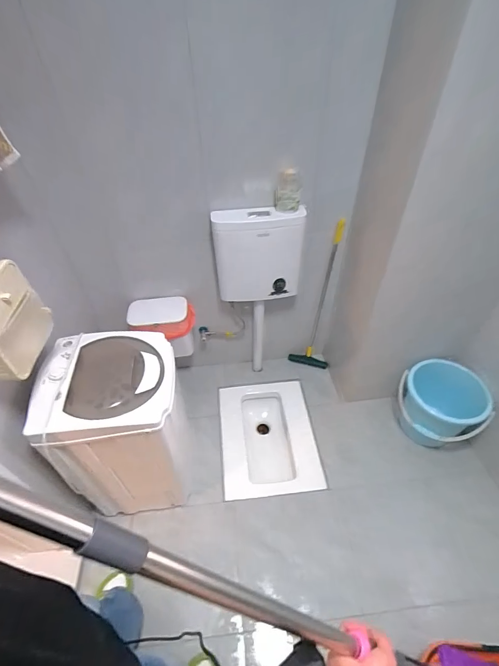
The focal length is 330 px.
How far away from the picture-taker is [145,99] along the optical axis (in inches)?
34.27

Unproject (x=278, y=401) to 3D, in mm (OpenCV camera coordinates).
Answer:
(149, 356, 1711)

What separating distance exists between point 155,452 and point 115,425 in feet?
1.060

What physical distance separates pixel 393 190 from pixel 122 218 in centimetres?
115.2

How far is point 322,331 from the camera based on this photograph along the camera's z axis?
5.625 feet

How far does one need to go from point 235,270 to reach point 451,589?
1.287m

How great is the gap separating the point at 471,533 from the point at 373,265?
1059 mm

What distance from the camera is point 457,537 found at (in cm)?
110.3

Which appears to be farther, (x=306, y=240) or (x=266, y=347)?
(x=266, y=347)

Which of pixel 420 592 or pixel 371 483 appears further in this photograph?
pixel 371 483

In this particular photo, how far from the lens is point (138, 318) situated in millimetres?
1423

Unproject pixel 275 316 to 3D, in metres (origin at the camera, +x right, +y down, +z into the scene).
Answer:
(0.122, -0.079, 1.538)

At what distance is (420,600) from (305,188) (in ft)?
4.804

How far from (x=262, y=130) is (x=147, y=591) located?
1.523 metres

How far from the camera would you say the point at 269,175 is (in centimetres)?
118.5

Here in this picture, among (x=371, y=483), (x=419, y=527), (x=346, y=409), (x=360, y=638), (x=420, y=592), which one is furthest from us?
(x=346, y=409)

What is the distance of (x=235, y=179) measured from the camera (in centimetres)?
123.0

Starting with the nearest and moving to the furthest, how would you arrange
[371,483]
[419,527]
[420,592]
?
[420,592] → [419,527] → [371,483]

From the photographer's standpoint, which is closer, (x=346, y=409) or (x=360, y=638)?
(x=360, y=638)

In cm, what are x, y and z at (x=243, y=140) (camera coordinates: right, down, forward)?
(-2.0, -58.2, 99.7)

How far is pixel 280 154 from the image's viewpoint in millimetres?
1090

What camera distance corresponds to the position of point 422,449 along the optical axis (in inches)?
53.49

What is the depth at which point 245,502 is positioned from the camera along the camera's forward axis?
132.1cm
